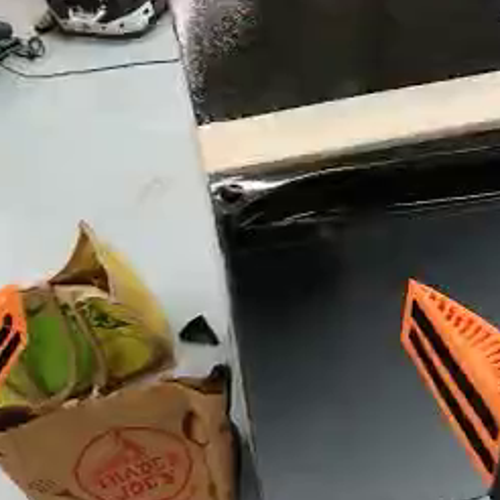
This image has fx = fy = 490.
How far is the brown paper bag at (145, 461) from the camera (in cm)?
71.7
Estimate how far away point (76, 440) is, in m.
0.691
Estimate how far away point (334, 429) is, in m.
0.491
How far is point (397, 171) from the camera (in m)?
0.279
